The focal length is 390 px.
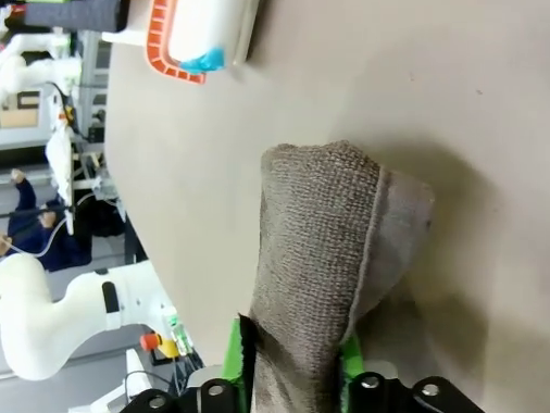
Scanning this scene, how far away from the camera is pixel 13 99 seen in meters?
2.16

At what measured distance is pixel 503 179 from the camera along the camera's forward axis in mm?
142

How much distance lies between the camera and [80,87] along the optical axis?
1703 mm

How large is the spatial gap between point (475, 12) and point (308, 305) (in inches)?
5.43

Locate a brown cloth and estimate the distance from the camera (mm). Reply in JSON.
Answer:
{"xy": [325, 248], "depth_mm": 131}

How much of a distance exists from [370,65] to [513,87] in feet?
0.26

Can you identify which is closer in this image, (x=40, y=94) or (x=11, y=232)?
(x=11, y=232)

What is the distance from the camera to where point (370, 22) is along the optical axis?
18.8cm

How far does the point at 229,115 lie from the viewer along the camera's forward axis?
0.32 metres

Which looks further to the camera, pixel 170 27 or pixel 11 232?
pixel 11 232

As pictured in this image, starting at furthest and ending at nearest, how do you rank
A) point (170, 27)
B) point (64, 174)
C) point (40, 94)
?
1. point (40, 94)
2. point (64, 174)
3. point (170, 27)

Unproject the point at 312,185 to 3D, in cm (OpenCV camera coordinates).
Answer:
(1.2, -0.7, 13.2)

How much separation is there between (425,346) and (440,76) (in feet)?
0.42

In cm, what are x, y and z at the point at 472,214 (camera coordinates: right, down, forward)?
(8.4, 0.3, 15.6)

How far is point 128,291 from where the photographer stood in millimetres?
660

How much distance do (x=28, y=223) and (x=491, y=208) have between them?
242.5 centimetres

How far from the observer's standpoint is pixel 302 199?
13.5 centimetres

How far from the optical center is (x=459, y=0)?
14.4 cm
